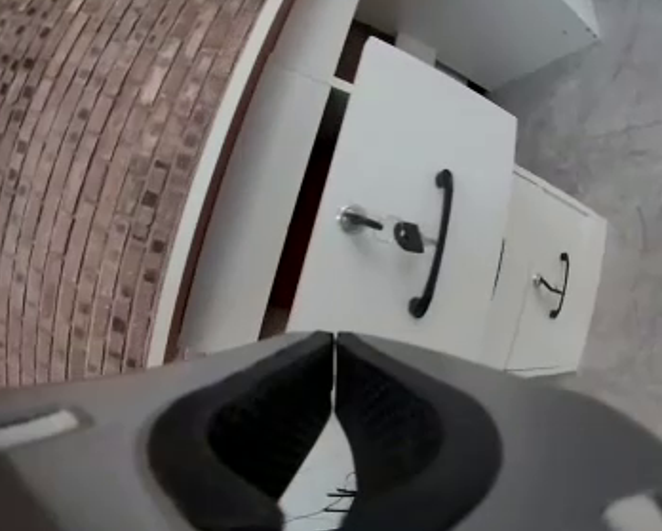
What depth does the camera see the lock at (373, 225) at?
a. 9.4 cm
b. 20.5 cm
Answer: b
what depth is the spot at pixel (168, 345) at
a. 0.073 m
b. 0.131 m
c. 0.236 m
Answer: c
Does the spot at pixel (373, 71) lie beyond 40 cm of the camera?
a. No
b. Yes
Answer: a
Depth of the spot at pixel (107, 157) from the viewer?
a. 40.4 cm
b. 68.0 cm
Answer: b
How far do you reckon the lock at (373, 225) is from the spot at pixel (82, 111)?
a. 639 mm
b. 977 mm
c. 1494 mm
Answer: b
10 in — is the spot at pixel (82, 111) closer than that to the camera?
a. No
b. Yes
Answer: a
